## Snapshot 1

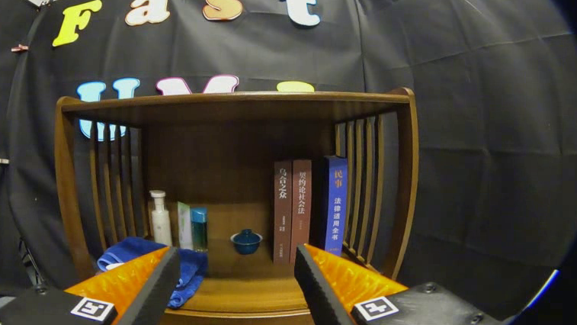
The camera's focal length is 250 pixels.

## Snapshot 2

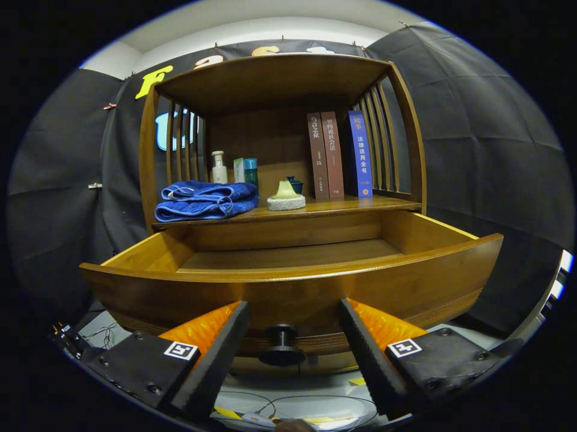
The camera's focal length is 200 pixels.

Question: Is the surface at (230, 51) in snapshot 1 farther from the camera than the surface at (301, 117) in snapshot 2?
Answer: Yes.

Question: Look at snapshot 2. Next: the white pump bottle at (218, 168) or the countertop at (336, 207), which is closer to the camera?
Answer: The countertop.

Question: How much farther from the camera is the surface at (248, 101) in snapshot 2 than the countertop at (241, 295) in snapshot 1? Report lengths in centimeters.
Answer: 12.5 centimetres.

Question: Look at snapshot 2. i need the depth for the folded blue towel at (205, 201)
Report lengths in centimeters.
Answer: 32.7 centimetres.

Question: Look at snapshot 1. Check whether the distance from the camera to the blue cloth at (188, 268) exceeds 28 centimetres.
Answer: Yes.

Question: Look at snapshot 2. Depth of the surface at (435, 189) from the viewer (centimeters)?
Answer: 71.6 centimetres.

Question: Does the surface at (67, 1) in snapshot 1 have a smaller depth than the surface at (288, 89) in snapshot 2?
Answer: No.

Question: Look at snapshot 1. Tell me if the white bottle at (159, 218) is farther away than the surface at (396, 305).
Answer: Yes.

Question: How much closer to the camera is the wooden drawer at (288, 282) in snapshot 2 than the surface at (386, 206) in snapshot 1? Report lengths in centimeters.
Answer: 82.7 centimetres.

